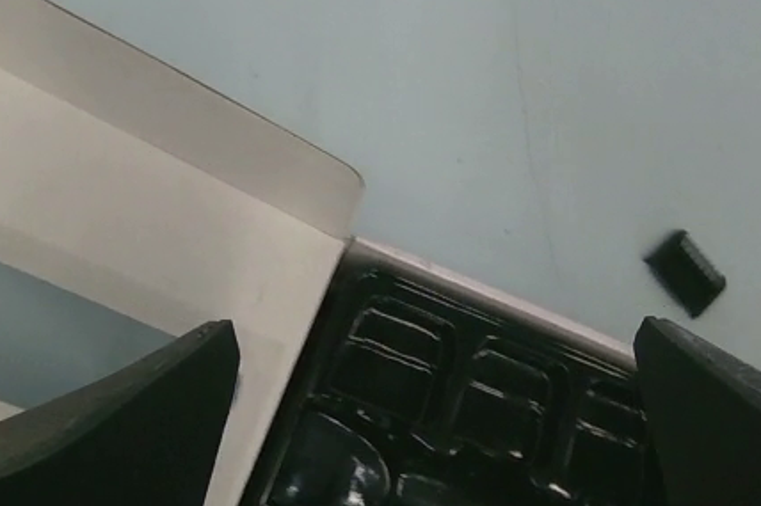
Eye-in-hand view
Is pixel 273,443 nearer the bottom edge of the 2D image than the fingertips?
Yes.
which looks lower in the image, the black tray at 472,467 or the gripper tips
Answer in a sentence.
In the image, the black tray at 472,467 appears lower than the gripper tips.
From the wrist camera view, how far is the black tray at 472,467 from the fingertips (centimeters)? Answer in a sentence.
The black tray at 472,467 is 19.8 centimetres away.
